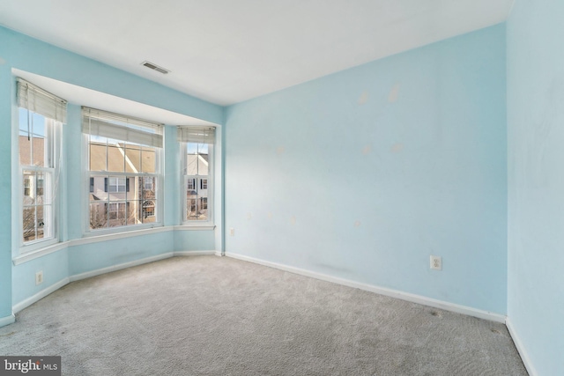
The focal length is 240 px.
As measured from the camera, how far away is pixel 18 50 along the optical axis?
208 cm

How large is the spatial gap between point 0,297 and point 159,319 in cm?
126

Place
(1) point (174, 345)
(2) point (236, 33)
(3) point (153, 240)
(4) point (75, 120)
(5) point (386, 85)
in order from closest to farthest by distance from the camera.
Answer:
(1) point (174, 345) → (2) point (236, 33) → (5) point (386, 85) → (4) point (75, 120) → (3) point (153, 240)

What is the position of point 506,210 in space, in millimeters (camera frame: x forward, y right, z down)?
(2000, 1861, 183)

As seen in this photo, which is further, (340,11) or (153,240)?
(153,240)

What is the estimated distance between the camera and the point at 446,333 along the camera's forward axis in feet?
6.22

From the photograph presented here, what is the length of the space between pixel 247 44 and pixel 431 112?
188cm

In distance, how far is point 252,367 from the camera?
5.09 feet

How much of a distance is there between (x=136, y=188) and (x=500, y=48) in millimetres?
4516

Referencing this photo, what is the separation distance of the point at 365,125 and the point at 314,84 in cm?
90

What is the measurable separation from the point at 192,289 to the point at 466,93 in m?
3.37

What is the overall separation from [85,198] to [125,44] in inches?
79.4

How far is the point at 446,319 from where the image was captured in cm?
208

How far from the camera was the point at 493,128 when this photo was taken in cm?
203

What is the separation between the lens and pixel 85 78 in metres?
2.49

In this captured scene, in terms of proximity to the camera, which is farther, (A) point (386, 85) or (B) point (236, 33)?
(A) point (386, 85)

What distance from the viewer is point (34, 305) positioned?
2.31 m

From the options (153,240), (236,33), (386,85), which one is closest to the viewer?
(236,33)

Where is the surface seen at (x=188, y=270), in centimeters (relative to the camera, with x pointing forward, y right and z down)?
(332, -129, 114)

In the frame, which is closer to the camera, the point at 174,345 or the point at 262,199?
the point at 174,345

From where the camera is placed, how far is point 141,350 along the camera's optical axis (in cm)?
171

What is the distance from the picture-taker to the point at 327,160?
2.97 metres

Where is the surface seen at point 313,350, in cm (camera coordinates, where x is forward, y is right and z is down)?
(172, 22, 116)
